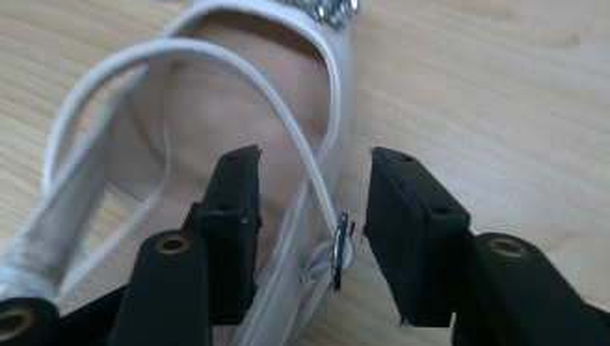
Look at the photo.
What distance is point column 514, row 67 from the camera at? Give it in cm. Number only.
19
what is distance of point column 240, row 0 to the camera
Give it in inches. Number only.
6
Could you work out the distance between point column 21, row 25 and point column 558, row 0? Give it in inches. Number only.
10
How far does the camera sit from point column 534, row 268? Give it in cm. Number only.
7
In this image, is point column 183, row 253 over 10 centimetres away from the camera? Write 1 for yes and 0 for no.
0
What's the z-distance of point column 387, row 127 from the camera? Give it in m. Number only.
0.18
